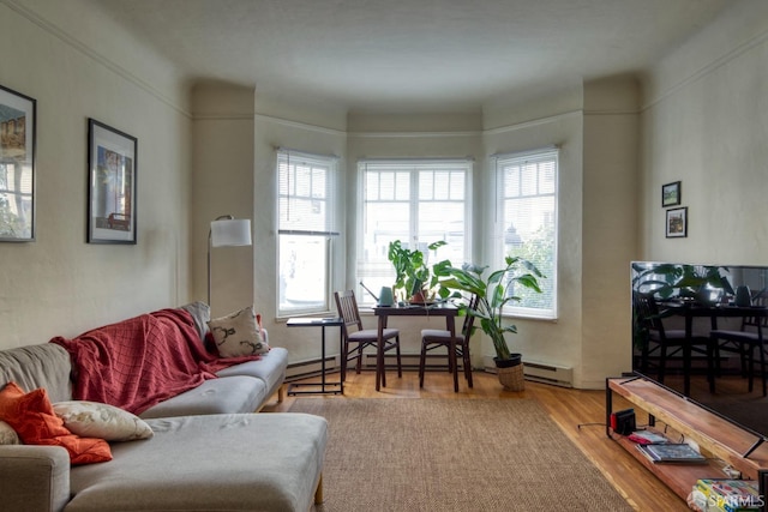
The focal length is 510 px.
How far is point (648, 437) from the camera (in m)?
3.186
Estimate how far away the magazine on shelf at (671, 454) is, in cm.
291.4
